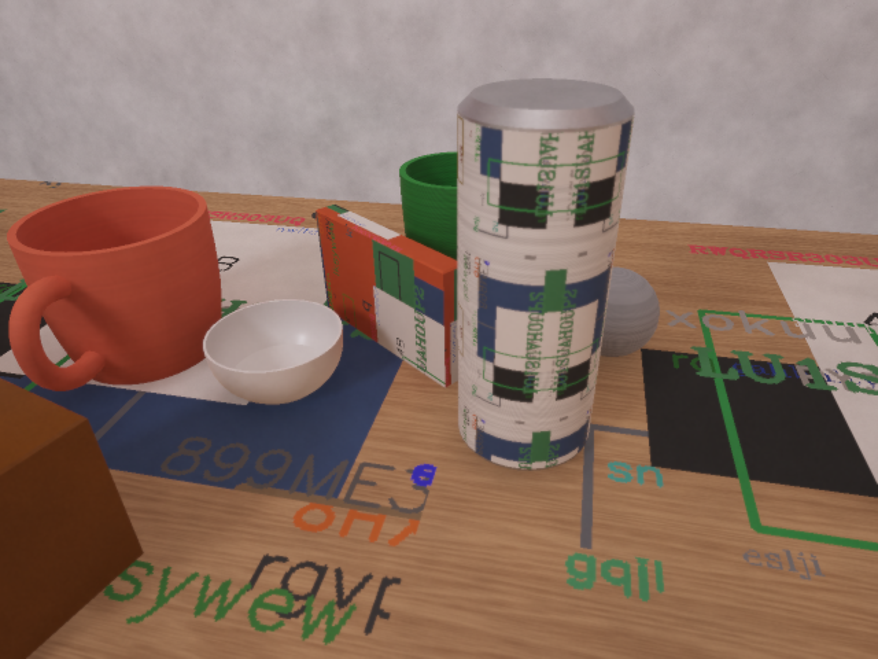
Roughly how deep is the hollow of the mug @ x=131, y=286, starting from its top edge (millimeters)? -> 66
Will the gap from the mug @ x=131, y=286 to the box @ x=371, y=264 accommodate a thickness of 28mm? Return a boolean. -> True
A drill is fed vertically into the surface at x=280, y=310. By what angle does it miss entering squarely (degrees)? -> 85
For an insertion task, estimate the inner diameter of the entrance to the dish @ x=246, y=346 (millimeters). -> 59
